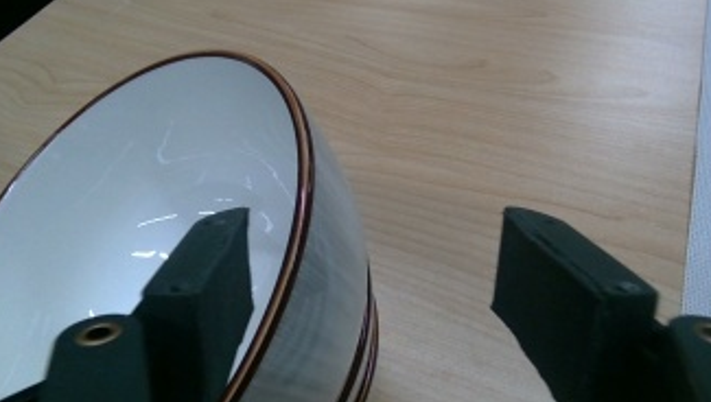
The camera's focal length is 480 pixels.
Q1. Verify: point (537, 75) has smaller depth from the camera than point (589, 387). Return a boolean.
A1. False

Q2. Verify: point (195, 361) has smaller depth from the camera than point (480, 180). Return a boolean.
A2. True

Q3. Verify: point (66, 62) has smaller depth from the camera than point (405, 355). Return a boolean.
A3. False

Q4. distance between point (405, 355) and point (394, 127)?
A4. Best guess: 5.3 inches.

